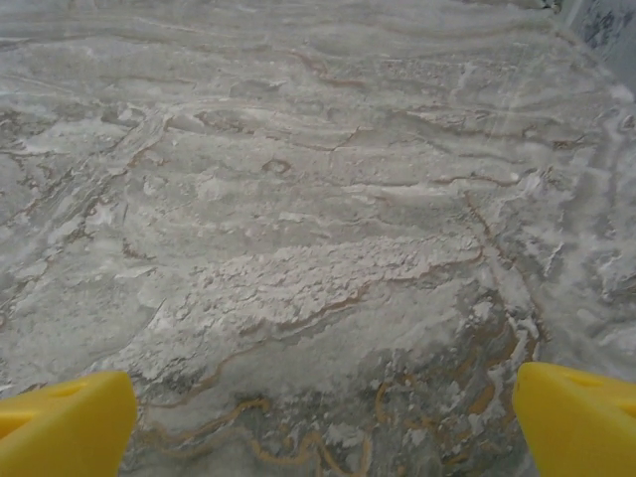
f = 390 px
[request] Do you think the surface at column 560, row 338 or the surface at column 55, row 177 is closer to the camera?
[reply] surface at column 560, row 338
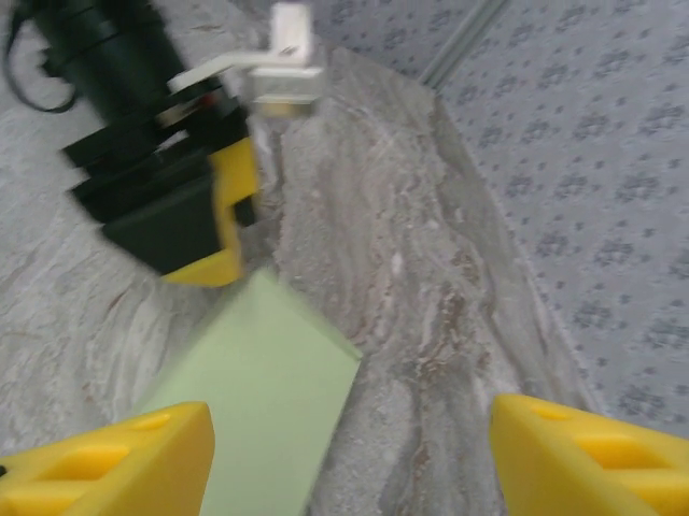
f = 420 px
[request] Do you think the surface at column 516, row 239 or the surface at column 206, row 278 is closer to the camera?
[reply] surface at column 206, row 278
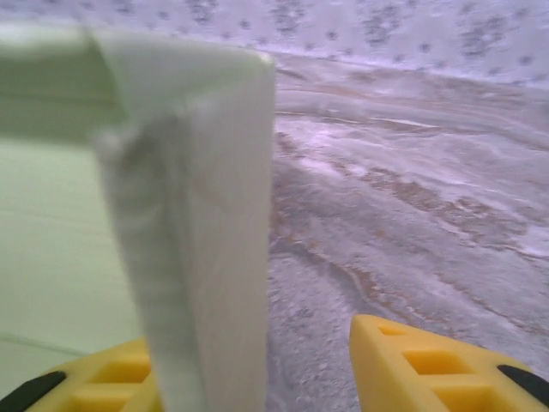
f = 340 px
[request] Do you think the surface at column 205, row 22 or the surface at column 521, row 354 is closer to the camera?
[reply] surface at column 521, row 354
